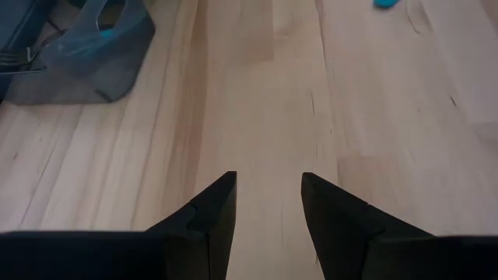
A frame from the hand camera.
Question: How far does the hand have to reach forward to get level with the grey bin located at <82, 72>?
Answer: 0.133 m.

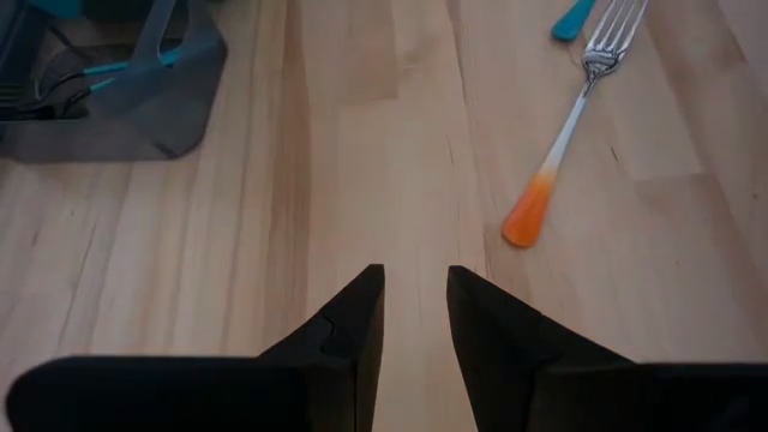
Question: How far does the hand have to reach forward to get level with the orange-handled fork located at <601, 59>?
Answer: 0.197 m.

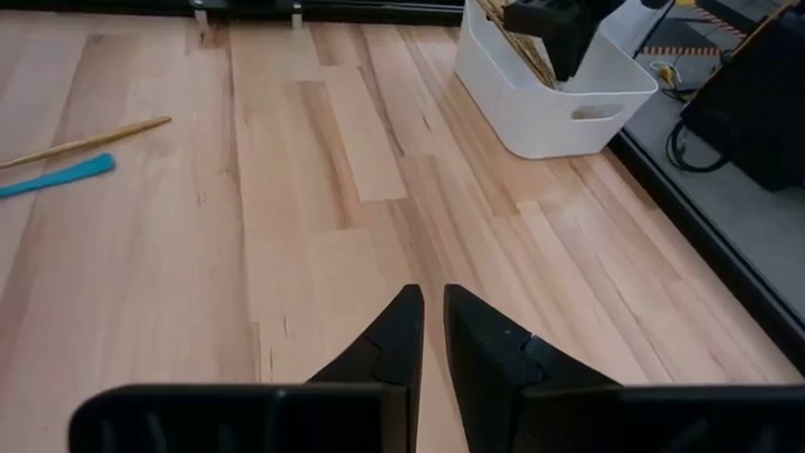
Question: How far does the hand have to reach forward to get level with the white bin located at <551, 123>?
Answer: 0.288 m.

